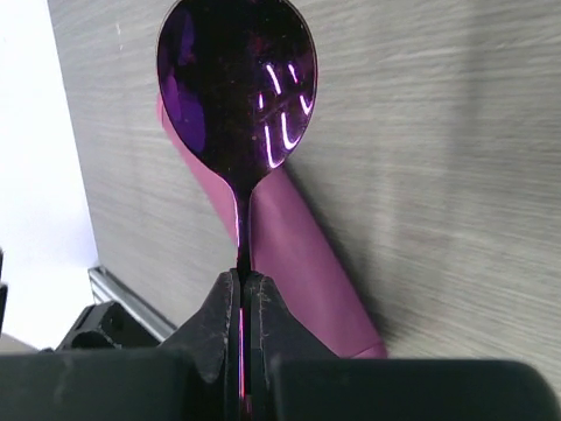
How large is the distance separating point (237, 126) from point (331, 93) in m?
0.15

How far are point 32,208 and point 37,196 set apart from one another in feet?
0.07

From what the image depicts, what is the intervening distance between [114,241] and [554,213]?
580 millimetres

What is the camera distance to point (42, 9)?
26.38 inches

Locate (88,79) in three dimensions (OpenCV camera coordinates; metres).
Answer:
(-0.244, -0.165, 0.571)

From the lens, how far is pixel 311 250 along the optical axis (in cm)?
27.6

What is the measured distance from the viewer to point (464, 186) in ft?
0.69

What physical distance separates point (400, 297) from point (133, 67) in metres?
0.35

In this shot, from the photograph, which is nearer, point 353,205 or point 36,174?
point 353,205

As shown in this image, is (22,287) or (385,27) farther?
(22,287)

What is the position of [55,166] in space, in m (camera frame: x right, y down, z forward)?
(-0.368, -0.073, 0.730)

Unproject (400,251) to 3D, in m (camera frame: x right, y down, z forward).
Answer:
(0.065, 0.022, 0.249)

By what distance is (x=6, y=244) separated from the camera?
0.71 metres

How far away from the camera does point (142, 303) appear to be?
616mm

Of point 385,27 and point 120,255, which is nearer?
point 385,27

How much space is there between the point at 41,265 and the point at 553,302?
766 mm

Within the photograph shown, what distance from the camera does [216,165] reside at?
0.12 meters

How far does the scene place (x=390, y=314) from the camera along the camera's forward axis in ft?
0.87

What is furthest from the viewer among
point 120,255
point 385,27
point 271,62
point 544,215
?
point 120,255

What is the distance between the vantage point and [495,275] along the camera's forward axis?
0.689 feet

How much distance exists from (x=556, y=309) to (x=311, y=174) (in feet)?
0.49

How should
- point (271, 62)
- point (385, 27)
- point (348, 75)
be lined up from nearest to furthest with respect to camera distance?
point (271, 62) < point (385, 27) < point (348, 75)

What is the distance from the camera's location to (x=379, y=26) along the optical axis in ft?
0.75
